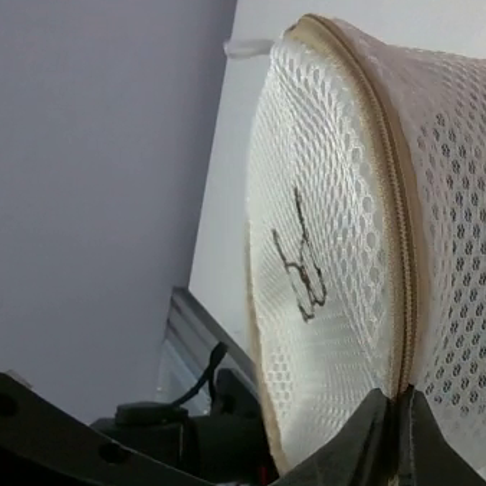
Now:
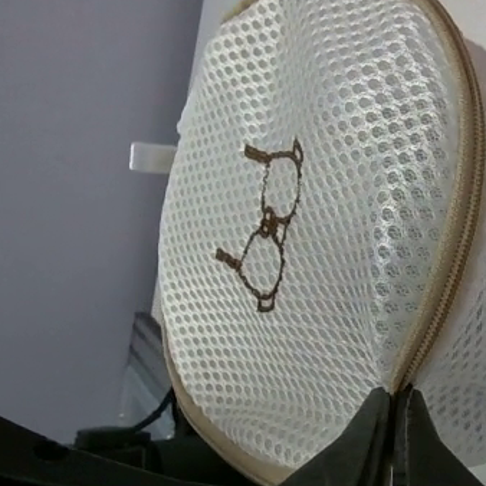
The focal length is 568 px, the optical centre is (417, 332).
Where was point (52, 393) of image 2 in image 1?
[93, 365]
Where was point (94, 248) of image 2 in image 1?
[133, 222]
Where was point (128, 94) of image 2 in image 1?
[166, 66]
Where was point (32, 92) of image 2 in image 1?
[72, 65]
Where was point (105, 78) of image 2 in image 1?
[144, 49]
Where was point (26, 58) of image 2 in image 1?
[66, 29]
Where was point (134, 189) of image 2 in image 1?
[172, 163]
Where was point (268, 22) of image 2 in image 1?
out of view
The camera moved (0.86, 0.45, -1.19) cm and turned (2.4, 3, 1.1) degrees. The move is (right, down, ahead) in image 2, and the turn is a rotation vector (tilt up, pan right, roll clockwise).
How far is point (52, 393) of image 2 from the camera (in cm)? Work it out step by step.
Same point in image 1: (93, 365)
Lens distortion: small
With the camera's turn undone = (93, 365) rotated by (-2.4, -3, -1.1) degrees = (52, 397)
Shift in y = 397 - 393 = 4 px, too small to triangulate
Depth by eye ≈ 68.7 cm
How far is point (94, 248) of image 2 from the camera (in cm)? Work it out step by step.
Same point in image 1: (133, 222)
Lens distortion: small
With the camera's turn undone = (133, 222) rotated by (-2.4, -3, -1.1) degrees = (95, 250)
Shift in y = 250 - 248 = 2 px, too small to triangulate
Depth by eye ≈ 66.0 cm
